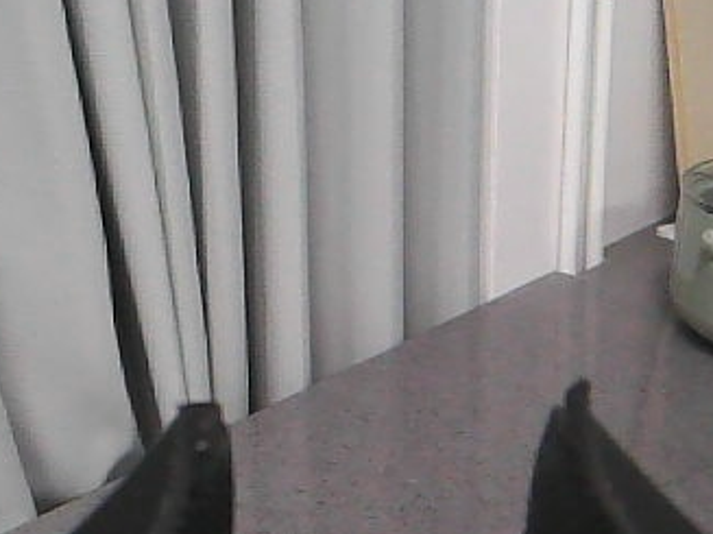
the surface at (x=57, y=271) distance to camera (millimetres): 747
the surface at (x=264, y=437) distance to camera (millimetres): 842
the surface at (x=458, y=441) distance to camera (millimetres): 826
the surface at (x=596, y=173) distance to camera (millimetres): 1125
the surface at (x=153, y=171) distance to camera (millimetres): 761
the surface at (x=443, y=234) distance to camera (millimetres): 1022
